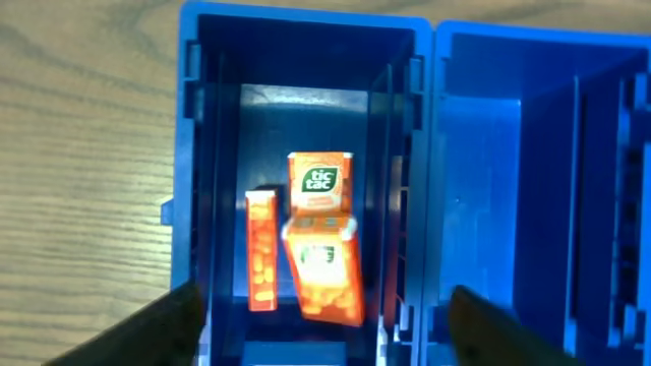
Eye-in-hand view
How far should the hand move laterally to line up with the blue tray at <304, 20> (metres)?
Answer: Close to 0.010 metres to the left.
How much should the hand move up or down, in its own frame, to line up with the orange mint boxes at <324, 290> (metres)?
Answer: Shift 0.056 metres down.
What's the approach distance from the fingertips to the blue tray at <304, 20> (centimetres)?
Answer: Estimated 7.3 centimetres.
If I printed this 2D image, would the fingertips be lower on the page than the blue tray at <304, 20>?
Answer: Yep.
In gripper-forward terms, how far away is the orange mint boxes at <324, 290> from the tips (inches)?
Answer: 2.5 inches in the pointing direction.
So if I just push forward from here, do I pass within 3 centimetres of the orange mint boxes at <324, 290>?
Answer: nope
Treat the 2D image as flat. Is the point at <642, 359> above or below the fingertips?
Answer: In the 2D image, the point at <642, 359> is below the fingertips.
